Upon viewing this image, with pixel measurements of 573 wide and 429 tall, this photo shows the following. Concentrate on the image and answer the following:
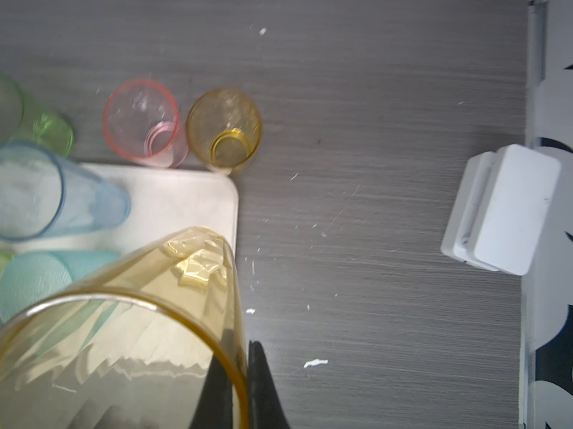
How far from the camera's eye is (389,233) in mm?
368

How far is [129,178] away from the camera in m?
0.320

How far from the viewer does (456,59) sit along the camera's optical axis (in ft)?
1.291

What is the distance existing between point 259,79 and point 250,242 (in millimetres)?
223

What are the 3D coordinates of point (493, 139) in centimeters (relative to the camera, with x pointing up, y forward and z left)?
(10.2, 39.5, -29.5)

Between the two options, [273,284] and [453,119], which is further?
[453,119]

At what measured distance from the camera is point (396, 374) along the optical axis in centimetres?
35.9

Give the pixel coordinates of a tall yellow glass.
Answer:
(127, 334)

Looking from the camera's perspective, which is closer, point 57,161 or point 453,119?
point 57,161

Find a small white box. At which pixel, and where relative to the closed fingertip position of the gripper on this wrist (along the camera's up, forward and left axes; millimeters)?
(499,208), offset (58, 238, -268)

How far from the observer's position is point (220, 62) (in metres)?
0.345

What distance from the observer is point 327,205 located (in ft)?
1.179

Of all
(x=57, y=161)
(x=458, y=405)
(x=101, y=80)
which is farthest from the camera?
(x=458, y=405)

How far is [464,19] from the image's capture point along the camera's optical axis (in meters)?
0.397

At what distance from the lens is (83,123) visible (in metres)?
0.317

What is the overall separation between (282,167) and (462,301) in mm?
310

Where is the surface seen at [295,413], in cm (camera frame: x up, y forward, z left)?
(-26.0, 33.9, -1.1)

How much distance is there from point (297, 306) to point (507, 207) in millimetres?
284

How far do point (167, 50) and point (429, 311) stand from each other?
1.690 ft
